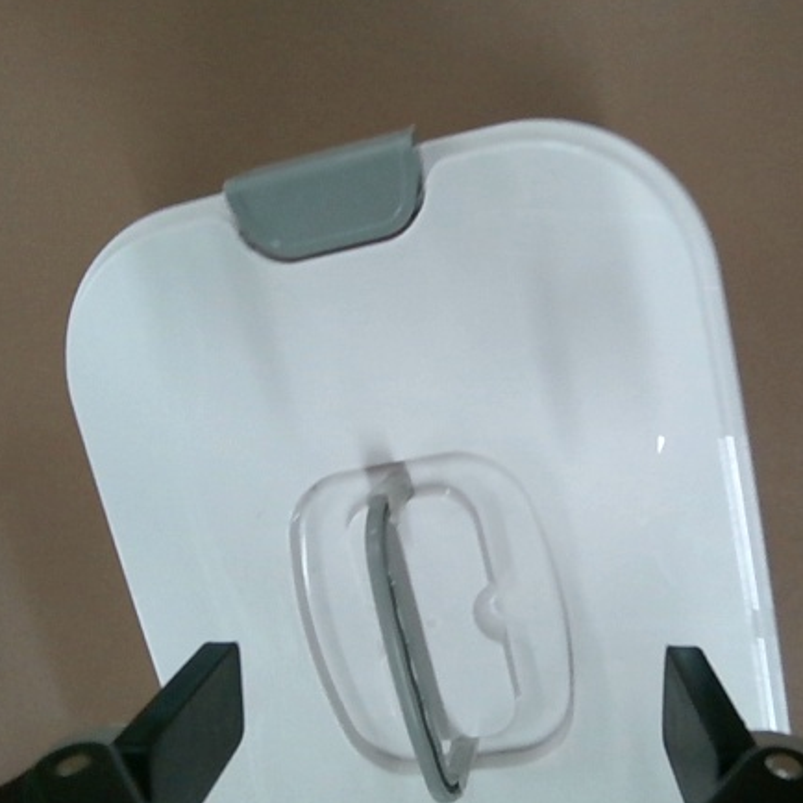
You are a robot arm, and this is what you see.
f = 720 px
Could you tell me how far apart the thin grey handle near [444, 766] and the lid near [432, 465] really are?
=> Around 11 centimeters, point to point.
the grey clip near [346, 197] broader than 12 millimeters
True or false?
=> true
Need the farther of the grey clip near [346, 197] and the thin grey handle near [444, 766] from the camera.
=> The thin grey handle is farther.
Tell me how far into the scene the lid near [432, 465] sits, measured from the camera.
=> Maybe 25 centimeters.
